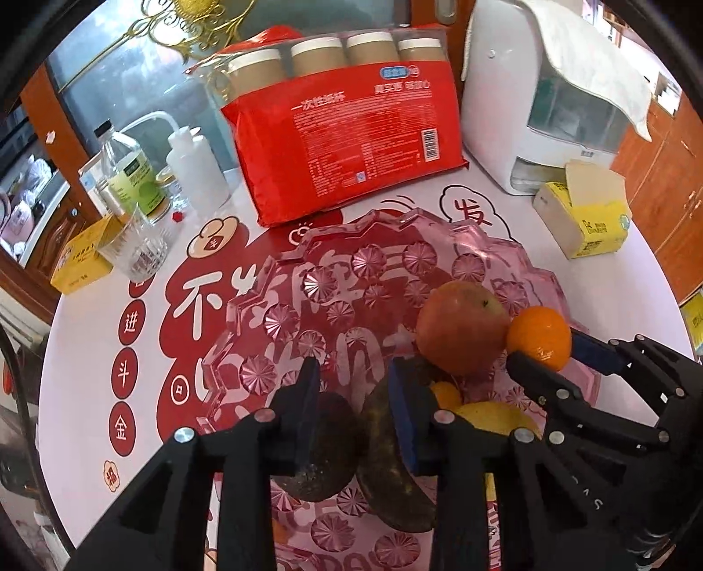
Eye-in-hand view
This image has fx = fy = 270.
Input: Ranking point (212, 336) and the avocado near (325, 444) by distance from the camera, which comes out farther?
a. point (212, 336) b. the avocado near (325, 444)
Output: a
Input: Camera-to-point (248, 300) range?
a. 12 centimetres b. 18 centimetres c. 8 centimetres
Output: b
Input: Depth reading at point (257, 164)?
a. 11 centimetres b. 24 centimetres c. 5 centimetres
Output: b
